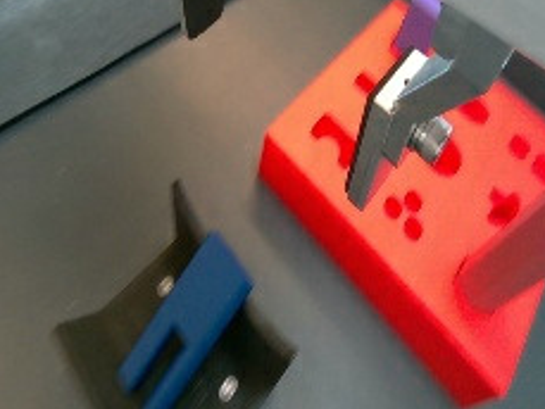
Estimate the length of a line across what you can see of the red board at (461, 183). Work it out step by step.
True size ≈ 24.4 cm
Edges: (358, 287), (533, 112)
Size in the image = √((533 − 358)² + (287 − 112)²) = 247 px
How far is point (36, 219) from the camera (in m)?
0.312
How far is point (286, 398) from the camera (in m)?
0.280
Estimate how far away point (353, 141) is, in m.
0.334
